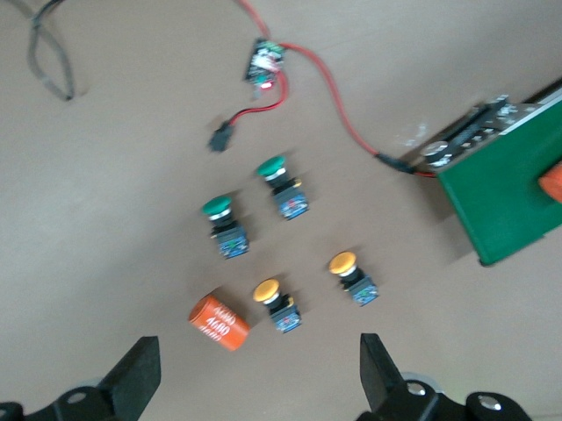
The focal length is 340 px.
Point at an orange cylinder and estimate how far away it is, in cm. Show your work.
Pixel: (212, 316)
Endpoints: (209, 336), (229, 310)
Size in the image = sqrt((229 - 209)^2 + (336 - 310)^2) = 33 px
Real size ≈ 4.5 cm
Depth = focal length * real size / size in the image = 340 * 4.5 / 33 = 46.4 cm
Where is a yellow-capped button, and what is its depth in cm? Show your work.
Pixel: (268, 288)
Endpoints: (255, 301), (276, 280)
Size in the image = sqrt((276 - 255)^2 + (301 - 280)^2) = 30 px
Real size ≈ 4.1 cm
Depth = focal length * real size / size in the image = 340 * 4.1 / 30 = 46.5 cm
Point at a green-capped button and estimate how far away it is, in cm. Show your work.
Pixel: (272, 166)
Endpoints: (259, 174), (284, 157)
Size in the image = sqrt((284 - 259)^2 + (174 - 157)^2) = 30 px
Real size ≈ 3.7 cm
Depth = focal length * real size / size in the image = 340 * 3.7 / 30 = 41.9 cm
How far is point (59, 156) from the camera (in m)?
0.43
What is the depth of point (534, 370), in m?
0.59
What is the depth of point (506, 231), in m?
0.42
